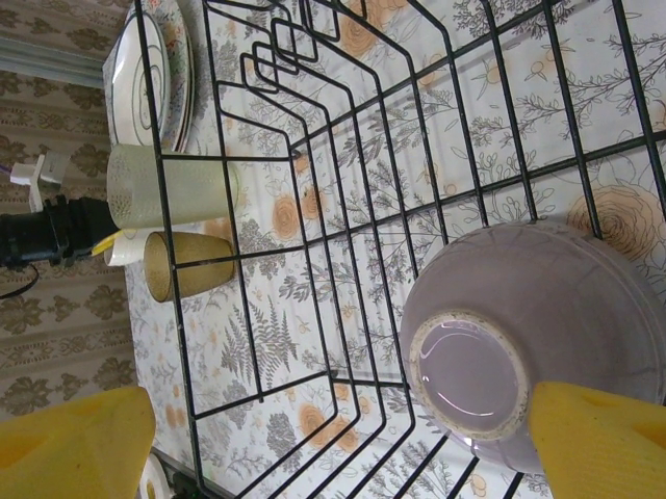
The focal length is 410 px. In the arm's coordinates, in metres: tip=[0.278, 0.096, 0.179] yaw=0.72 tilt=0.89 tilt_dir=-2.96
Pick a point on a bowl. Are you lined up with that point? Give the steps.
Bowl: pixel (521, 306)
Where the gripper would land, going straight down: (495, 340)
Gap right in the image ≈ 0.006 m
Gap up in the image ≈ 0.011 m
Image right, in the arm's axes = (cos(yaw), sin(yaw)) = (cos(0.72), sin(0.72)) = (0.752, 0.659)
Image up, in the arm's axes = (-sin(yaw), cos(yaw)) = (-0.659, 0.752)
Move = gap right × image right + gap up × image up = 0.006 × (0.752, 0.659) + 0.011 × (-0.659, 0.752) = (-0.003, 0.012) m
Goal = tip + move = (0.278, 0.096) + (-0.003, 0.012) = (0.275, 0.108) m
Distance to move = √((-0.003)² + 0.012²) = 0.012 m
Lined up (within 0.02 m)? 0.012 < 0.02, so yes
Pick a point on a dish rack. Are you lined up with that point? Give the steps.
Dish rack: pixel (539, 16)
Where the gripper would land, going straight down: (495, 340)
Gap right in the image ≈ -0.015 m, ignoring height (the point only appears right of the landing spot because of the viewpoint)
Gap up in the image ≈ 0.153 m
Image right, in the arm's axes = (cos(yaw), sin(yaw)) = (cos(0.72), sin(0.72)) = (0.752, 0.659)
Image up, in the arm's axes = (-sin(yaw), cos(yaw)) = (-0.659, 0.752)
Move = gap right × image right + gap up × image up = -0.015 × (0.752, 0.659) + 0.153 × (-0.659, 0.752) = (-0.112, 0.105) m
Goal = tip + move = (0.278, 0.096) + (-0.112, 0.105) = (0.166, 0.201) m
Distance to move = √((-0.112)² + 0.105²) = 0.154 m
Lined up (within 0.02 m)? 0.154 ≥ 0.02, so no
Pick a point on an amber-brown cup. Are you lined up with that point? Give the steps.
Amber-brown cup: pixel (198, 280)
Where the gripper would land, going straight down: (495, 340)
Gap right in the image ≈ -0.331 m
Gap up in the image ≈ -0.003 m
Image right, in the arm's axes = (cos(yaw), sin(yaw)) = (cos(0.72), sin(0.72)) = (0.752, 0.659)
Image up, in the arm's axes = (-sin(yaw), cos(yaw)) = (-0.659, 0.752)
Move = gap right × image right + gap up × image up = -0.331 × (0.752, 0.659) + (-0.003) × (-0.659, 0.752) = (-0.247, -0.220) m
Goal = tip + move = (0.278, 0.096) + (-0.247, -0.220) = (0.031, -0.124) m
Distance to move = √((-0.247)² + (-0.220)²) = 0.331 m
Lined up (within 0.02 m)? 0.331 ≥ 0.02, so no
